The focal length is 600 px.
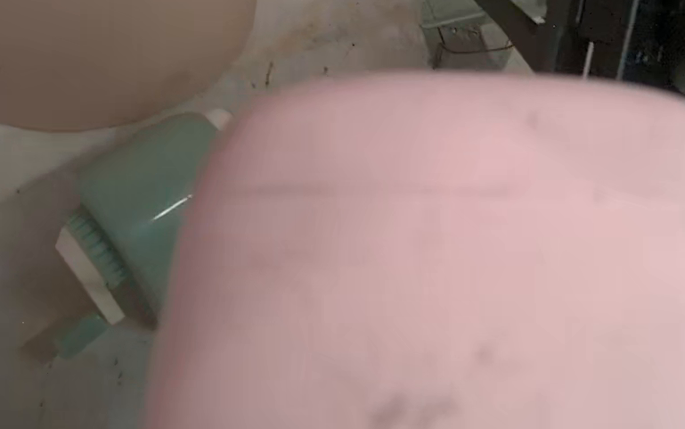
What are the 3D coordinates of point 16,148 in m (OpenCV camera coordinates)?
(-0.167, -0.035, 0.355)

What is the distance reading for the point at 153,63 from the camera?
0.330 m

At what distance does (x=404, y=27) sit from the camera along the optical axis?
16.44 inches

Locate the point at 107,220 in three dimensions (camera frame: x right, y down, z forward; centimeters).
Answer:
(-8.6, 0.0, 25.2)

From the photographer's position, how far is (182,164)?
26.4 centimetres

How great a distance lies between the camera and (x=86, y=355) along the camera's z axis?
315 millimetres

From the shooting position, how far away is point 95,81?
326 mm

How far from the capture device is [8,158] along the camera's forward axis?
1.156ft

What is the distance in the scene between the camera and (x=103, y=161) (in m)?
0.265

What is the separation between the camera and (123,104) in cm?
34.9

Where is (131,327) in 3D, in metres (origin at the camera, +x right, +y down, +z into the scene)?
(-0.096, 0.048, 0.321)

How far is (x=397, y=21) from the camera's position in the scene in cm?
42.0
